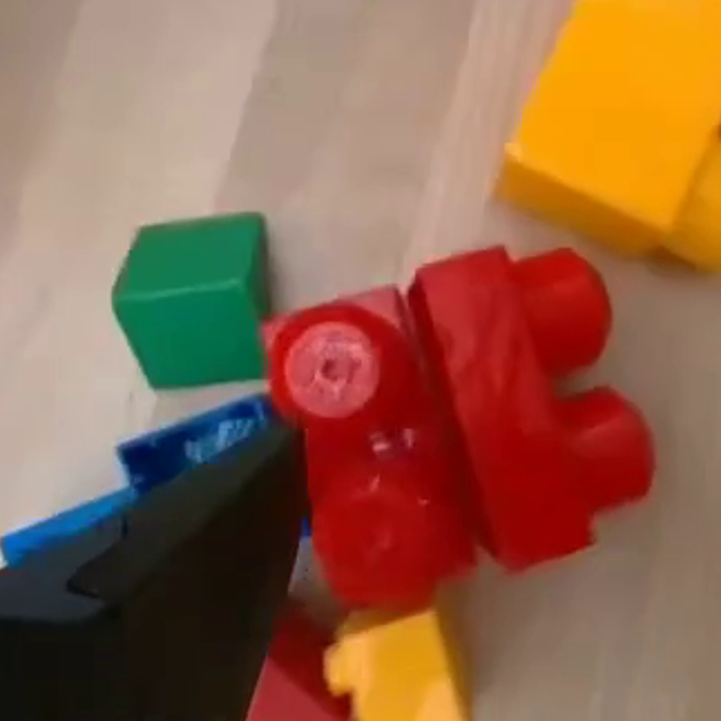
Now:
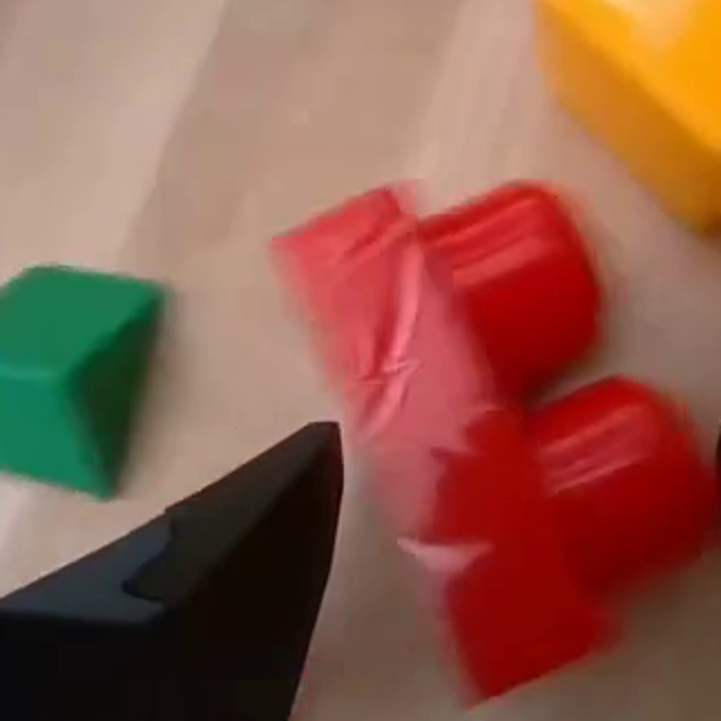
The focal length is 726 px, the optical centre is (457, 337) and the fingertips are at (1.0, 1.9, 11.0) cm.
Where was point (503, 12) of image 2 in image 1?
[501, 26]
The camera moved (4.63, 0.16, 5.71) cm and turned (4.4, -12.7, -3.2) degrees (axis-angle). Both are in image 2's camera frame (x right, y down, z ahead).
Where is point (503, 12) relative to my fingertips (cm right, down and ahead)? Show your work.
Match in image 1: (501, 26)
Lens distortion: small
Corrected for the turn = (501, 26) rotated by (-4.4, 12.7, 3.2) degrees = (680, 86)
Shift in x = 680 - 503 = 177 px
Pixels from centre = 680 - 457 = 223 px
Depth = (focal length · move right - pixels from centre · move ahead) / shift = (726 · 4.63 - 223 · 5.71) / 177 = (3361.38 - 1273.33) / 177 = 2088.05 / 177 = 11.8 cm
Right of the camera = (x - centre x) · depth / focal length = (503 - 457) · 11.8 / 726 = 0.7 cm
Down from the camera = (y - centre y) · depth / focal length = (12 - 337) · 11.8 / 726 = -5.3 cm
From the fingertips = (right, down, depth) - fingertips = (0.7, -5.3, 11.8) - (1.0, 1.9, 11.0) = (-0.3, -7.2, 0.8) cm
Is that point where the fingertips would close? no
